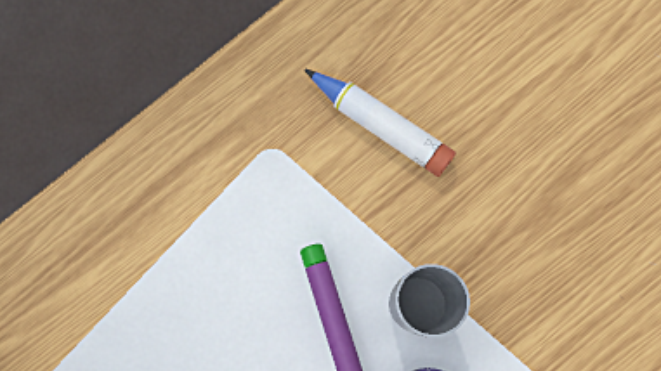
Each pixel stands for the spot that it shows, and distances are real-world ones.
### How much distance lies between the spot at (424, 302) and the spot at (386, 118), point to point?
0.09 m

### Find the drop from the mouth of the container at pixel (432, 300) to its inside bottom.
0.04 m

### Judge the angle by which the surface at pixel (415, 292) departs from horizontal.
0 deg

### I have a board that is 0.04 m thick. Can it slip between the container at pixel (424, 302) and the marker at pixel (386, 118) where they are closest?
yes

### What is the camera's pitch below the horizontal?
75 deg

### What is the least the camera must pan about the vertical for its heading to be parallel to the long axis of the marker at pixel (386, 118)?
49 deg

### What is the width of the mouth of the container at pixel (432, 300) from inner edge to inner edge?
0.03 m

